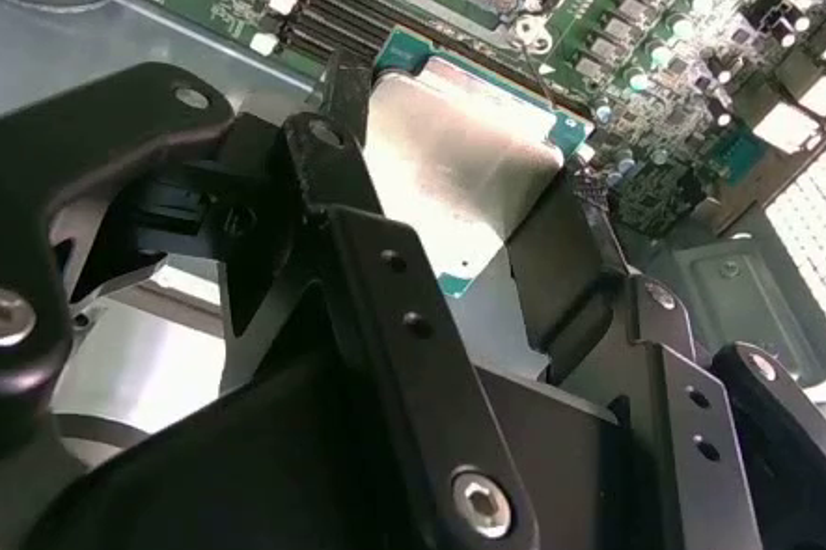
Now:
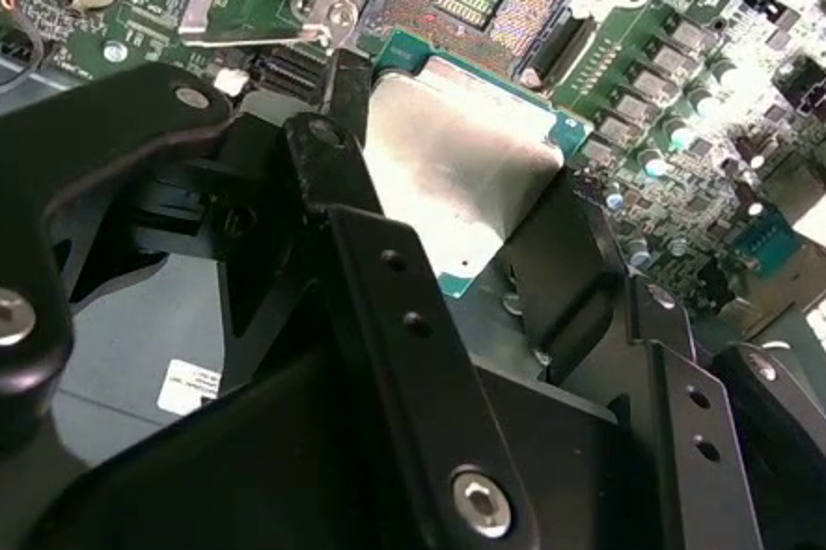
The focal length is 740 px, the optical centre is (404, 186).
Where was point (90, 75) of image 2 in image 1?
[162, 0]
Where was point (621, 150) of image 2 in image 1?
[610, 67]
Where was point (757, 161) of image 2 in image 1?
[725, 76]
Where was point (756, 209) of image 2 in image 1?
[724, 120]
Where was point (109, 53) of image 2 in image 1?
out of view
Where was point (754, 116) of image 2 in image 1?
[723, 39]
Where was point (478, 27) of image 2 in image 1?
out of view
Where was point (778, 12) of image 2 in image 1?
out of view
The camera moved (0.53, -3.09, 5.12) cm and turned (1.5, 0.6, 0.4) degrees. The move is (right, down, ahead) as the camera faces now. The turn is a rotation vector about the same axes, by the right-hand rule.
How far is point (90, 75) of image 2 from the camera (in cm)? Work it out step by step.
Same point in image 1: (162, 0)
Lens distortion: small
Corrected for the turn = (162, 0) rotated by (-1.5, -0.6, -0.4) degrees = (154, 22)
Parallax in x = 154 - 90 = 64 px
Pixels from centre = 154 - 404 = -250 px
Depth = (focal length * move right - pixels from centre * move ahead) / parallax = (740 * 0.53 - (-250) * 5.12) / 64 = (392.2 - (-1280)) / 64 = 1672.2 / 64 = 26.1 cm
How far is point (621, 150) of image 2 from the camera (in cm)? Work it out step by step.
Same point in image 1: (610, 67)
Lens distortion: small
Corrected for the turn = (610, 67) rotated by (-1.5, -0.6, -0.4) degrees = (600, 86)
Parallax in y = 86 - 150 = -64 px
Pixels from centre = 86 - 186 = -100 px
Depth = (focal length * move down - pixels from centre * move ahead) / parallax = (740 * (-3.09) - (-100) * 5.12) / (-64) = (-2286.6 - (-512)) / (-64) = -1774.6 / (-64) = 27.7 cm
